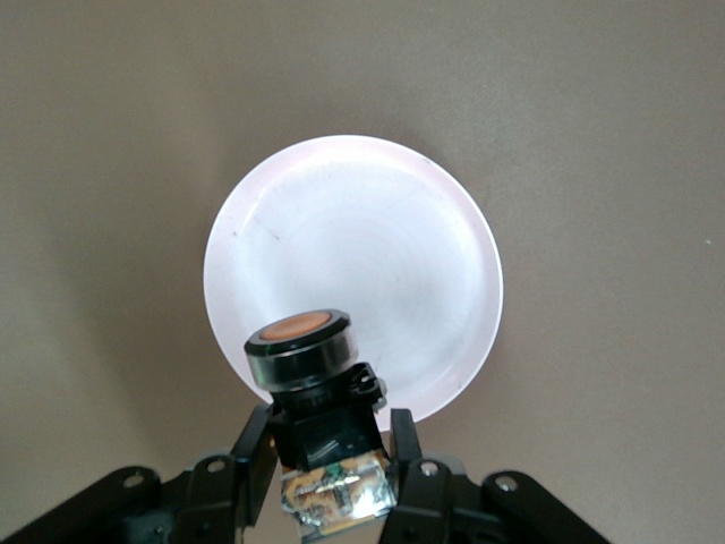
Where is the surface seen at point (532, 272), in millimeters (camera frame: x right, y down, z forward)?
(101, -1, 264)

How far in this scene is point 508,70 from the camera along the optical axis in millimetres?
246

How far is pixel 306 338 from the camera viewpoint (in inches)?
5.41

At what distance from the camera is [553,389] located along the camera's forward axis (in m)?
0.28

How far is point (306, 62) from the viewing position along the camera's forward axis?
26.3cm

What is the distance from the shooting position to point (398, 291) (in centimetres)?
27.6

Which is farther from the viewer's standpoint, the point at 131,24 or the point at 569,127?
the point at 131,24

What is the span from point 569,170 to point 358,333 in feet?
0.53

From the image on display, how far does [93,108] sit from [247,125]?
0.11m

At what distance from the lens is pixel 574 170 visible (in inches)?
9.83

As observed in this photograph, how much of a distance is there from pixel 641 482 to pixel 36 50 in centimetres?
48.5

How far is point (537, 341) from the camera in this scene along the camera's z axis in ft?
0.89

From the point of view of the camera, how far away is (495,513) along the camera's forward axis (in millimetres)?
103

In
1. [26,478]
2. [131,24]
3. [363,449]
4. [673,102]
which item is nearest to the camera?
[363,449]

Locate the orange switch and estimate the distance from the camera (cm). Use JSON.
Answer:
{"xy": [307, 364], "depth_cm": 13.4}

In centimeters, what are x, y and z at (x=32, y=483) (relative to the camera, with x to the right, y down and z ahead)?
(-27.5, 17.3, 35.9)

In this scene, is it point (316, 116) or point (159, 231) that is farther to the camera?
point (159, 231)

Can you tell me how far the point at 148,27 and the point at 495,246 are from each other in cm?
25.5

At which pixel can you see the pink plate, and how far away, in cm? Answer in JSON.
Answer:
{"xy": [363, 261], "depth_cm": 27.7}
